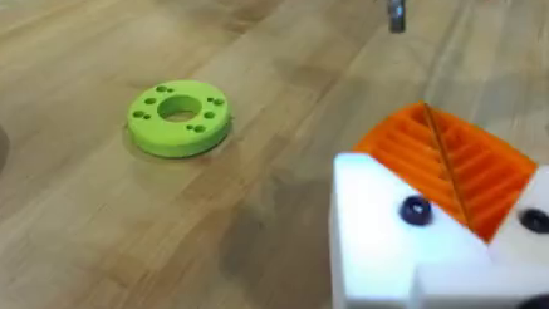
Input: For a 12cm opening, is the lime-green disc narrow enough? Answer yes or no.
Output: yes
Input: Please report the distance between the lens and the lime-green disc.
Output: 37.8cm
